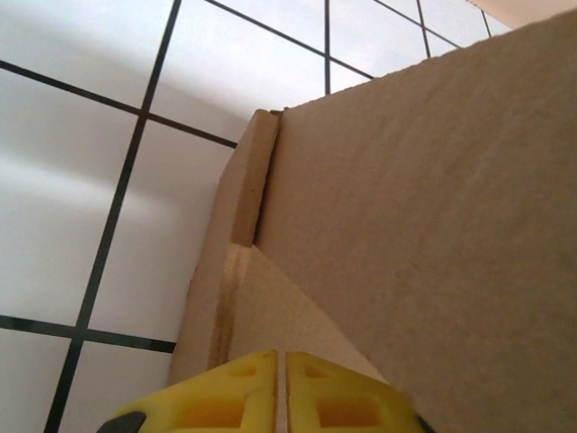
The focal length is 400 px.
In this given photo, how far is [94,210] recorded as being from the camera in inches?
5.96

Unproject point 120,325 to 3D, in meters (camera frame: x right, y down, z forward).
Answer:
(-0.059, 0.038, 0.138)

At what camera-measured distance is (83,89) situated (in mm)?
172

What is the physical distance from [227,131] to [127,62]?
2.25 inches

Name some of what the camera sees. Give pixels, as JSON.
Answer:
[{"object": "box", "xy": [440, 233]}]

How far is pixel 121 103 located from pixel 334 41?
0.165 meters

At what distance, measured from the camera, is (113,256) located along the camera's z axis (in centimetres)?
14.7

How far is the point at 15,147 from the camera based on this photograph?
0.484 feet

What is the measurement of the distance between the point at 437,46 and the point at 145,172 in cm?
29.5

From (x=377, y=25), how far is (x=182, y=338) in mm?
286

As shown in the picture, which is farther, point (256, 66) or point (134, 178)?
point (256, 66)

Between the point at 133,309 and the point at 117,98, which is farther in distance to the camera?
the point at 117,98

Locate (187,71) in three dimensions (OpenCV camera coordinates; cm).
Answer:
(-5.2, -7.5, 20.5)

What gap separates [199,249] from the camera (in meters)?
0.165

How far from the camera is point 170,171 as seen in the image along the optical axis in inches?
6.88

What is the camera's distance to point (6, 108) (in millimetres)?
152

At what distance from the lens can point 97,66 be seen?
0.594 ft

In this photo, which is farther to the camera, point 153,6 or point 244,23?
point 244,23
